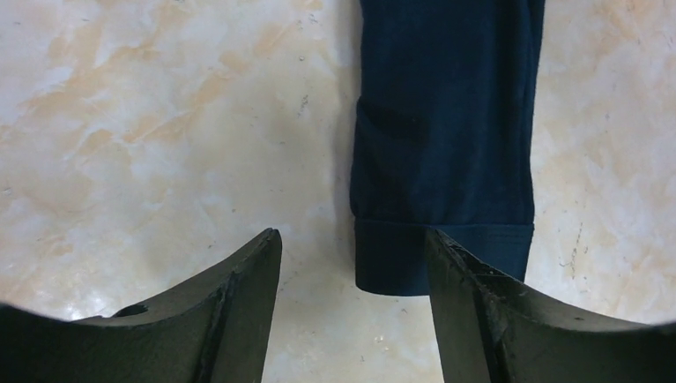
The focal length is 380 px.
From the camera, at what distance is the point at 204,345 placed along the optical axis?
2.94 inches

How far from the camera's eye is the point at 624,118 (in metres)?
0.216

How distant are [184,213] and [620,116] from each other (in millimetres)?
243

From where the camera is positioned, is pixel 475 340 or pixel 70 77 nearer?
pixel 475 340

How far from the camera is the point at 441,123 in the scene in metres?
0.171

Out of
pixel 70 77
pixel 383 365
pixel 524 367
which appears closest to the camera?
pixel 524 367

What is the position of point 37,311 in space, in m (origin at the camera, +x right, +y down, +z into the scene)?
(-0.119, 0.047, 0.154)

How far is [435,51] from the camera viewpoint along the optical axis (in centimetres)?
17.2

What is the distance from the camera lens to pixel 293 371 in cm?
17.7

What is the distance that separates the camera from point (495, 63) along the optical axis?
0.588ft

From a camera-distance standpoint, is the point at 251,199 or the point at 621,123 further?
the point at 621,123

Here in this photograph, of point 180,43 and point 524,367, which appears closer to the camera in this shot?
point 524,367

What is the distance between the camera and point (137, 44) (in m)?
0.160

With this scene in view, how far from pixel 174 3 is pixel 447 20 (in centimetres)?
12.0

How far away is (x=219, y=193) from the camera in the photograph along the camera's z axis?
6.62 inches

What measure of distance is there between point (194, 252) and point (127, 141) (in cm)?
5.4

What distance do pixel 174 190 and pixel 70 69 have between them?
0.062 metres

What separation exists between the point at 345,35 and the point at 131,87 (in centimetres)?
9.6

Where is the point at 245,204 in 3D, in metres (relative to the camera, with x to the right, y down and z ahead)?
(-0.041, 0.006, 0.171)

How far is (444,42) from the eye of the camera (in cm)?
17.3

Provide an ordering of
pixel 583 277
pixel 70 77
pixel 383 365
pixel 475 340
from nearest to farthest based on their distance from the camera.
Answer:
pixel 475 340, pixel 70 77, pixel 383 365, pixel 583 277

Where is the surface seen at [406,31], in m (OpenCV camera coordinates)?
(0.031, -0.072, 0.171)

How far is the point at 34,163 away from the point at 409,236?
15.4cm
